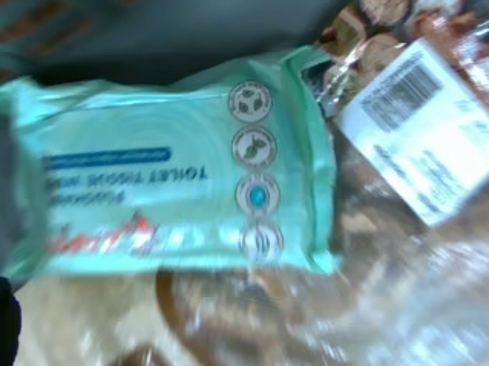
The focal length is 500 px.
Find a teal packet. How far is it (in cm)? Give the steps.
Position in the image: (175, 176)
Endpoints: (154, 88), (170, 266)
Size in pixels = √((170 - 154)² + (266 - 88)²) = 179 px
Real size ≈ 5.8 cm
Distance from the camera = focal length × real size / size in pixels = 500 × 5.8 / 179 = 16.2 cm
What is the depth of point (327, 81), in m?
0.169
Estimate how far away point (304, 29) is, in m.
0.190
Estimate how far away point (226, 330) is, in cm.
17.8
